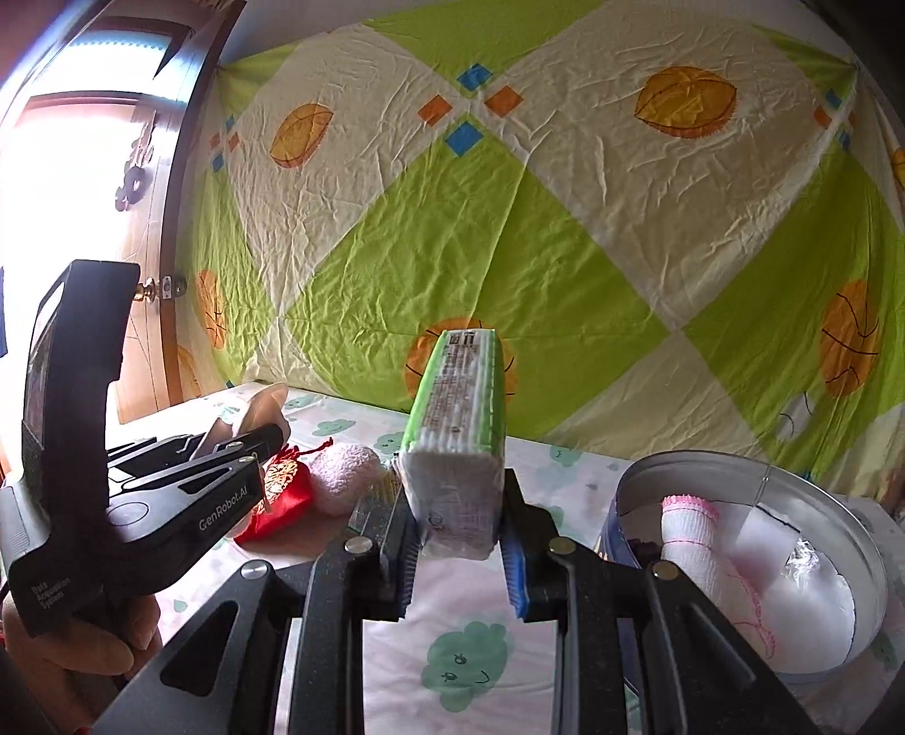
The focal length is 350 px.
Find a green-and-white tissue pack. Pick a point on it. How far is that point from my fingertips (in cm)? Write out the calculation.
Where the fingertips would meet: pixel (459, 485), depth ≈ 12.9 cm
Green-and-white tissue pack: pixel (453, 440), depth ≈ 8.2 cm
Forward = object depth - fingertip depth = 8.2 - 12.9 = -4.7 cm
Right of the fingertips ≈ -0.2 cm
Down from the fingertips ≈ -2.4 cm
Distance = √(forward² + right² + down²) = √((-4.7)² + (-0.2)² + (-2.4)²) = 5.3 cm
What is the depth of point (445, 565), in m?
0.232
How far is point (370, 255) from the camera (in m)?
0.422
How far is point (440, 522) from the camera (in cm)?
9.2
